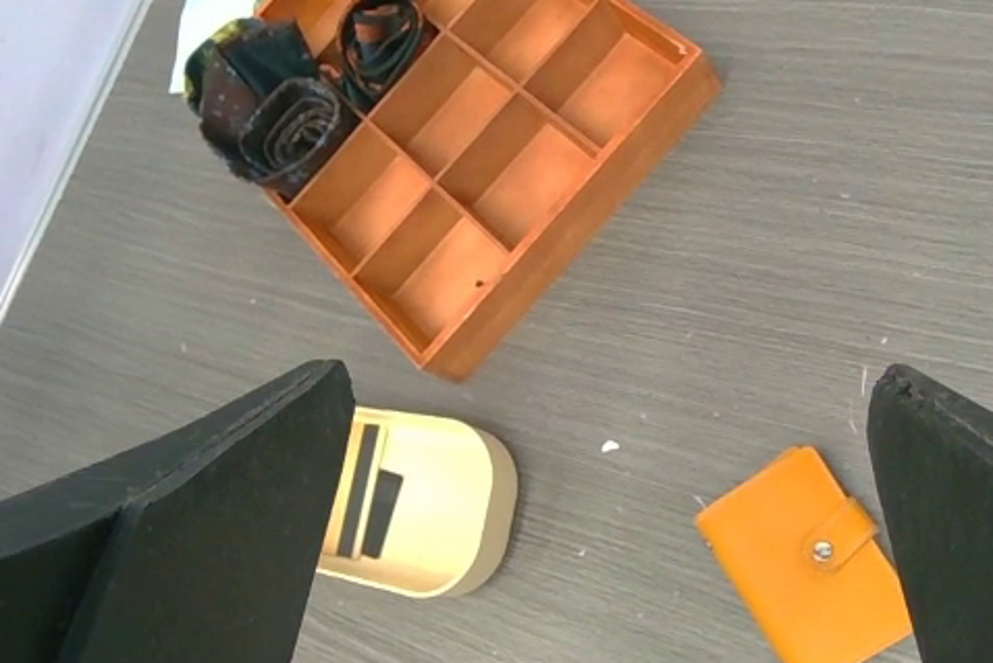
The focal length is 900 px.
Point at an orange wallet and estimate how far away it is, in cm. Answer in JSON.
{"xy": [788, 531], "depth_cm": 46.9}
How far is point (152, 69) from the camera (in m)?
0.814
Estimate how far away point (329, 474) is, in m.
0.142
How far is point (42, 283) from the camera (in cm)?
77.6
